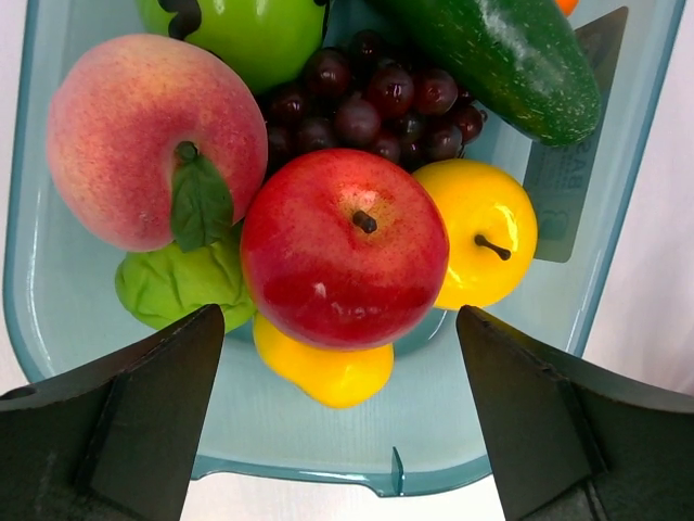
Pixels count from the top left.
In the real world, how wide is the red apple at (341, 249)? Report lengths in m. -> The red apple at (341, 249): about 0.074 m.
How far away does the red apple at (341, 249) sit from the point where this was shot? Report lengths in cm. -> Roughly 13.9 cm from the viewpoint.
